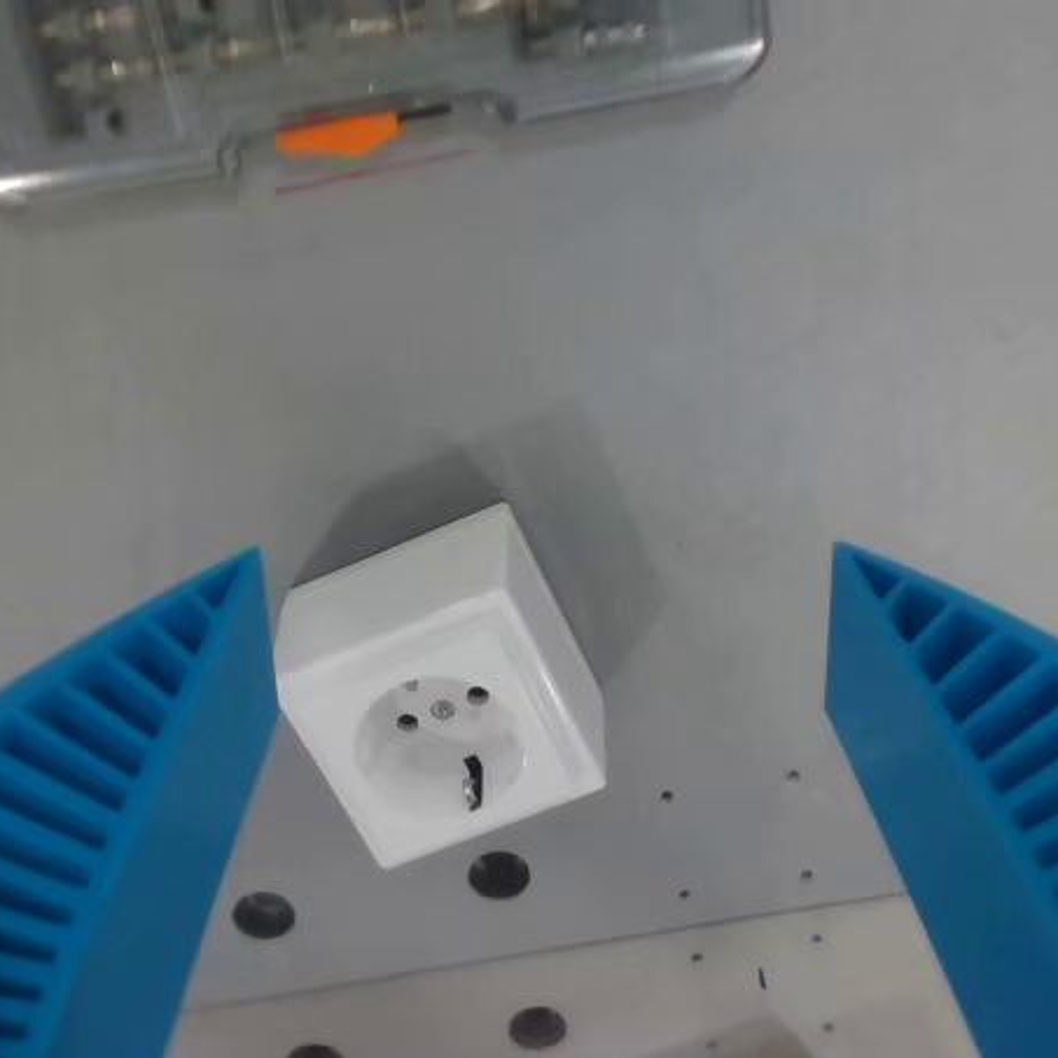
Please work out how wide the white socket is. Tell me briefly.
=> Edge to edge, the white socket spans 0.070 meters.
Give me the depth of the white socket. Tell me briefly.
=> The camera is separated from the white socket by 0.336 meters.
